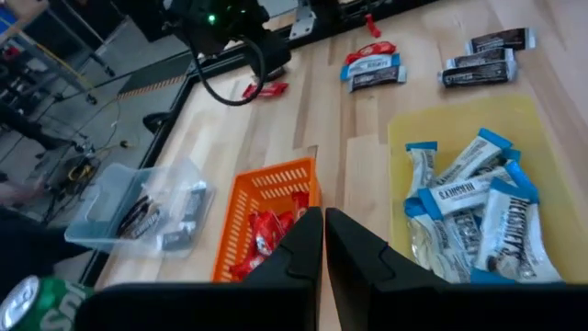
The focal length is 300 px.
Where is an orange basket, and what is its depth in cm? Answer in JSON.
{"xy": [264, 187], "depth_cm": 39.1}
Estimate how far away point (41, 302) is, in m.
0.314
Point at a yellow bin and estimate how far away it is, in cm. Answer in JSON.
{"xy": [447, 124], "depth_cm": 31.7}
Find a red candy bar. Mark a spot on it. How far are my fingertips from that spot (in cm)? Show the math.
Where the fingertips would meet: pixel (324, 220), depth ≈ 11.0 cm
Red candy bar: pixel (382, 47), depth ≈ 48.2 cm
Forward = object depth - fingertip depth = 48.2 - 11.0 = 37.2 cm
Right of the fingertips ≈ 13.0 cm
Down from the fingertips ≈ -21.6 cm
Total distance = sqrt(forward^2 + right^2 + down^2) = sqrt(37.2^2 + 13.0^2 + (-21.6)^2) = 44.9 cm
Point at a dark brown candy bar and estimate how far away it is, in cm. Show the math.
Pixel: (390, 74)
Opposite edges: (348, 83), (405, 73)
Span in pixels = sqrt((405 - 348)^2 + (83 - 73)^2) = 58 px
Real span ≈ 8.6 cm
Distance = focal length * real span / span in pixels = 300 * 8.6 / 58 = 44.5 cm
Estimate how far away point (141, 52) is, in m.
4.297
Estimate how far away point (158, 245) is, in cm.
44.1
